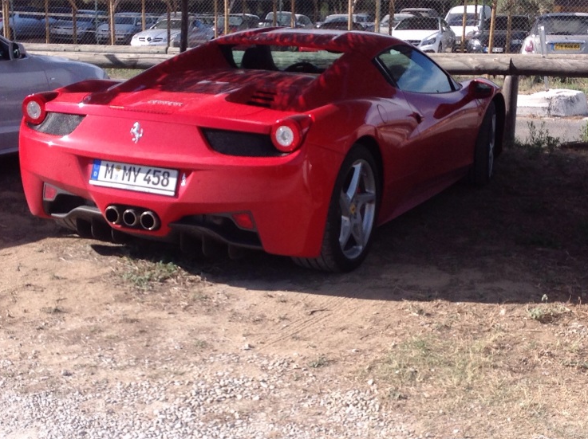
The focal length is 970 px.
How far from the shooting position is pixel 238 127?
5195mm

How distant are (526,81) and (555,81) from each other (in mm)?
954

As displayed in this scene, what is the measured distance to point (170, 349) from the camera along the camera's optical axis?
4668mm

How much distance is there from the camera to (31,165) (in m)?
5.82

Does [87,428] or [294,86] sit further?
[294,86]

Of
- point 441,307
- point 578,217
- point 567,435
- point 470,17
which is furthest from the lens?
point 470,17

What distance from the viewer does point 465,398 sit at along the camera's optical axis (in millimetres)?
4119

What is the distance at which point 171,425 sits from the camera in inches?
153

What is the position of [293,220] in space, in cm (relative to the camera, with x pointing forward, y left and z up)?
(518, 0, 0)

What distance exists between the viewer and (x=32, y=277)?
5.68 metres

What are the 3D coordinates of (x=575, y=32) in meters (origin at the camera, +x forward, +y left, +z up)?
(25.18, -7.27, 4.84)

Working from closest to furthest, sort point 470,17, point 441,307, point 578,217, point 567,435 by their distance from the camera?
point 567,435, point 441,307, point 578,217, point 470,17

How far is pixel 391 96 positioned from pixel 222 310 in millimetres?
1862

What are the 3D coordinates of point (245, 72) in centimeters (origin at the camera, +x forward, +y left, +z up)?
(621, 31, 93)

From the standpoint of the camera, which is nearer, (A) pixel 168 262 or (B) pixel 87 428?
(B) pixel 87 428

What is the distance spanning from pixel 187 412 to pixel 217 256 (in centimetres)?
215

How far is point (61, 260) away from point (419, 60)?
9.64 feet

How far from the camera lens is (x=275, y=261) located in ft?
20.0

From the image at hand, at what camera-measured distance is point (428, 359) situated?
4523 millimetres

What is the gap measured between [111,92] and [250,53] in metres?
1.14

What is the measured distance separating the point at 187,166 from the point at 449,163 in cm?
256

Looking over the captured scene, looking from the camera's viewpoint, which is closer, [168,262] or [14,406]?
[14,406]

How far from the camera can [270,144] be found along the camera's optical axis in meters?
5.19
